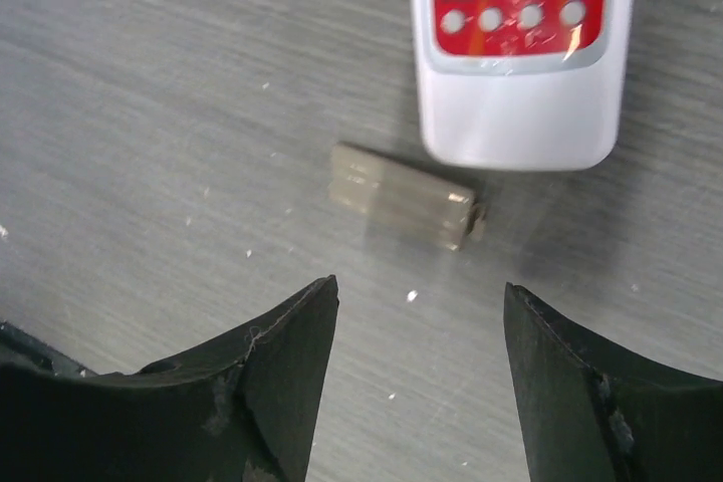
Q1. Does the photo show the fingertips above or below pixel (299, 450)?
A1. Above

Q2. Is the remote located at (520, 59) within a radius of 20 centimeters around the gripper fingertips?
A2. Yes

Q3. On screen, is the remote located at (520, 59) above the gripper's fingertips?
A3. Yes

